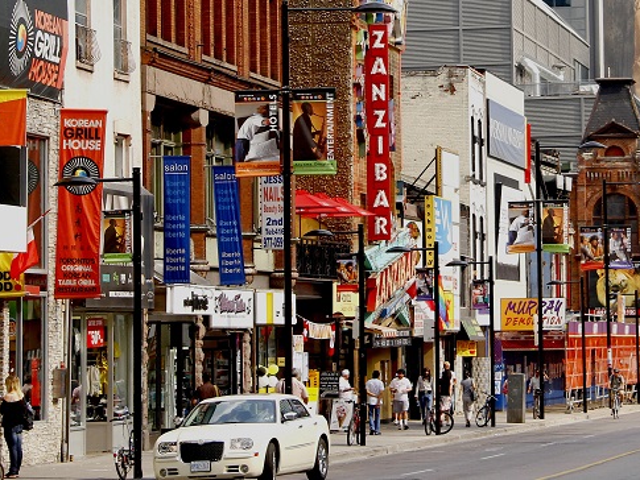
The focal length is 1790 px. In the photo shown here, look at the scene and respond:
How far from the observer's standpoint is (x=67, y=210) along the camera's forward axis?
116ft

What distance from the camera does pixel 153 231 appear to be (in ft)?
126

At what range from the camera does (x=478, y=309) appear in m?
69.7

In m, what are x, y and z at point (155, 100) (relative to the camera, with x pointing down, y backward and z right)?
(-3.15, -40.64, -3.73)

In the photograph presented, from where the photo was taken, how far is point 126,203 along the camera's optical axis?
38.6m

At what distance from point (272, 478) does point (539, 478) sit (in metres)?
4.58

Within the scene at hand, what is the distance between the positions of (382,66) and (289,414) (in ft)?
84.2

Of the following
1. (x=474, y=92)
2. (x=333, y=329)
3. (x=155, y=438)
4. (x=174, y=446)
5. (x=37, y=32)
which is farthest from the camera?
(x=474, y=92)

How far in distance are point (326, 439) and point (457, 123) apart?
40662 millimetres

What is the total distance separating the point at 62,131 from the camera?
116ft

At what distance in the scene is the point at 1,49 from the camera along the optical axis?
3306 centimetres

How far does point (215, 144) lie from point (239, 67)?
227 cm

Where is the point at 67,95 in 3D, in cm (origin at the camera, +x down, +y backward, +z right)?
(-292, -3629, -509)

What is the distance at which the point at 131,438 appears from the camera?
110ft

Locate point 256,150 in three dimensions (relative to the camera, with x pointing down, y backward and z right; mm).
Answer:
(-1818, -36606, -1292)

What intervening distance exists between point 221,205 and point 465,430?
14.8m

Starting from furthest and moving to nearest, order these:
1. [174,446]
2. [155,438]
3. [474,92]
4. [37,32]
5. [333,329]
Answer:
1. [474,92]
2. [333,329]
3. [155,438]
4. [37,32]
5. [174,446]

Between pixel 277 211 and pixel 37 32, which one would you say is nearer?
pixel 37 32

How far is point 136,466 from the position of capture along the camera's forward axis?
30.6 metres

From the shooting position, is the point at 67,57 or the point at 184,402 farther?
the point at 184,402

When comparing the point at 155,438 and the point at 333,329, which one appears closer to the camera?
the point at 155,438

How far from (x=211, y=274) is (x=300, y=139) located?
6.40 metres

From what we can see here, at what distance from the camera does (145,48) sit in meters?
40.2
